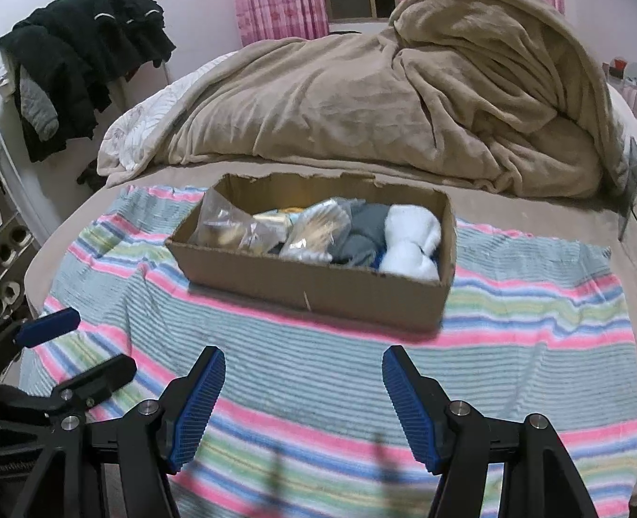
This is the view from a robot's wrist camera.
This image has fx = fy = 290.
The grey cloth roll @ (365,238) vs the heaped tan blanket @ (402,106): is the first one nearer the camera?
yes

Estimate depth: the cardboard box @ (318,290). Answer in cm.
23.0 cm

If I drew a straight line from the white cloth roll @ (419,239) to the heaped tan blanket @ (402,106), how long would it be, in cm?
30.0 cm

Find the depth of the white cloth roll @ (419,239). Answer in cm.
23.5 cm

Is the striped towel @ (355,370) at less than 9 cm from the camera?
no

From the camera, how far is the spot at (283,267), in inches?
8.7 in

